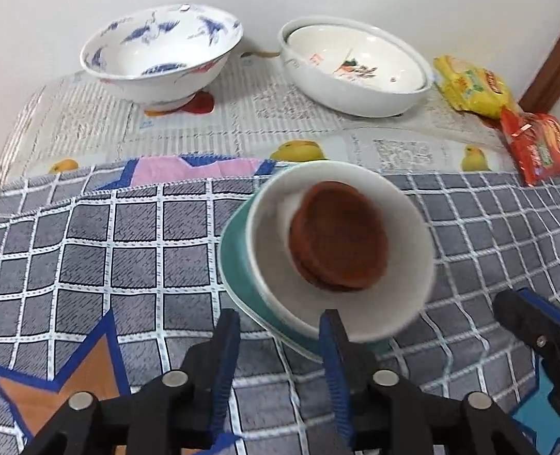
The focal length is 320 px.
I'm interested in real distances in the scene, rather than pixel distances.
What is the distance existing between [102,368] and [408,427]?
203 mm

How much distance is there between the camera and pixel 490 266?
28.0 centimetres

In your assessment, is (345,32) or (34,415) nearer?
(34,415)

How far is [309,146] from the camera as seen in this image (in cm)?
31.3

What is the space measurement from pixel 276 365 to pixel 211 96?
0.998 feet

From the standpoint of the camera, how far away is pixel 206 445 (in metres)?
0.059

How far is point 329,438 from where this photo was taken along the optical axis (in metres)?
0.184

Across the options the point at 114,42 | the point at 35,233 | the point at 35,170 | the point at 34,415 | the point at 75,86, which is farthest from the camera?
the point at 75,86

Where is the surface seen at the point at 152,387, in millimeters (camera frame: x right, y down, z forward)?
(-32, 39, 67)

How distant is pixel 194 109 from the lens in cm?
33.8

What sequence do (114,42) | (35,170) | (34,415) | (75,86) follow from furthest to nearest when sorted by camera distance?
1. (75,86)
2. (114,42)
3. (35,170)
4. (34,415)

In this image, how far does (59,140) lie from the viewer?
0.960ft

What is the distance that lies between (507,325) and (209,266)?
0.207m

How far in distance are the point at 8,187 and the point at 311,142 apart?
1.099 ft

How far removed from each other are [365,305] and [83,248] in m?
0.214

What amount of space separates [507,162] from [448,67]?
175 mm

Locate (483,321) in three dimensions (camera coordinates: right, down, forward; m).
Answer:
(0.190, 0.085, 0.243)

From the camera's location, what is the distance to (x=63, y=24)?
0.296 meters

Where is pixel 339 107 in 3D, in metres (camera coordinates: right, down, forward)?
(0.066, -0.133, 0.330)

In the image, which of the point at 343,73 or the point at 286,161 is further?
the point at 343,73

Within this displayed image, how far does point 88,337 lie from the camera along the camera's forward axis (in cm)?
18.8

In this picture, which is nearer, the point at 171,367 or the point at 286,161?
the point at 171,367

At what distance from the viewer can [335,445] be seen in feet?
0.598
